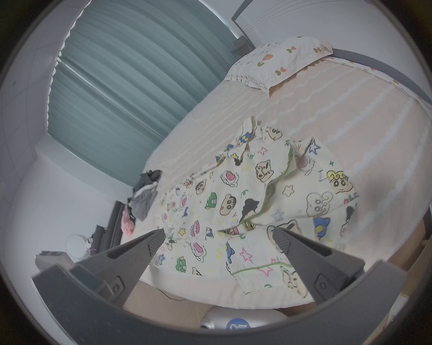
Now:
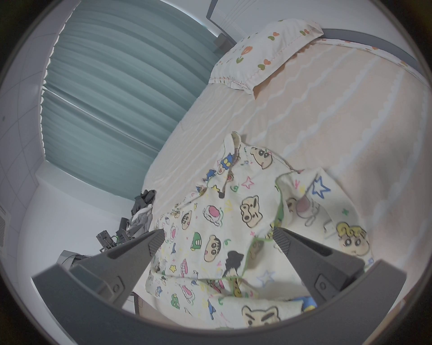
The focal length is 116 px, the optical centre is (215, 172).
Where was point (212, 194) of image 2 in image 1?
[229, 163]
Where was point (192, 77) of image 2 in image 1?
[208, 72]
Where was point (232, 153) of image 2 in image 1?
[250, 132]
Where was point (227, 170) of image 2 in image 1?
[245, 143]
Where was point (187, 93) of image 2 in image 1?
[200, 87]
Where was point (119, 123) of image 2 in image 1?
[130, 105]
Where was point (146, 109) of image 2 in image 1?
[159, 95]
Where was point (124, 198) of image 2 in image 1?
[120, 182]
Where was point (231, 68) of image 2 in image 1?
[252, 69]
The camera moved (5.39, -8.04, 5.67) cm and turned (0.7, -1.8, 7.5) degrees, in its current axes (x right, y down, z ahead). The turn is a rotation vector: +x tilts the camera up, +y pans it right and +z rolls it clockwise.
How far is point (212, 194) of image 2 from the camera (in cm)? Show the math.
Match in image 1: (229, 163)
Lens distortion: small
With the camera's turn undone = (229, 163) rotated by (-0.7, 1.8, -7.5) degrees = (231, 162)
Shift in y = 162 − 194 = -32 px
Pixels from centre = 162 − 172 = -10 px
Depth = (focal length × move down − pixels from centre × move ahead) / shift = (116 × (-8.04) − (-10) × 5.67) / (-32) = (-932.64 − (-56.7)) / (-32) = -875.94 / (-32) = 27.4 cm
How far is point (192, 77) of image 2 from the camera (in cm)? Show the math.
Match in image 1: (208, 72)
Lens distortion: too large to triangulate
Depth ≈ 109.2 cm
